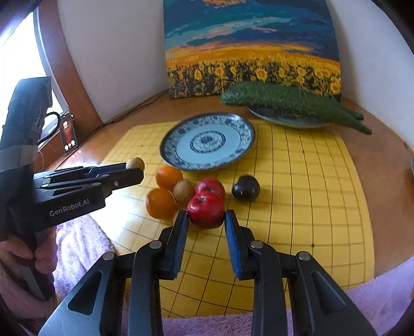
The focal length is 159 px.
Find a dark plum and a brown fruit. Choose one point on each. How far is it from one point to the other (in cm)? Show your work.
Dark plum: at (246, 188), depth ≈ 15.4 cm
Brown fruit: at (183, 192), depth ≈ 16.7 cm
Offset in the image plane ≈ 6.4 cm
Depth offset = 16.7 - 15.4 = 1.3 cm
Distance = √(offset in the image plane² + depth offset²) = √(6.4² + 1.3²) = 6.5 cm
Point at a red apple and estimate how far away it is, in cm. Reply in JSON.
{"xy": [206, 213], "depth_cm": 11.0}
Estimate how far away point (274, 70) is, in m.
0.302
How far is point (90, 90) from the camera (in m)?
0.392
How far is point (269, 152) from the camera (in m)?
0.210
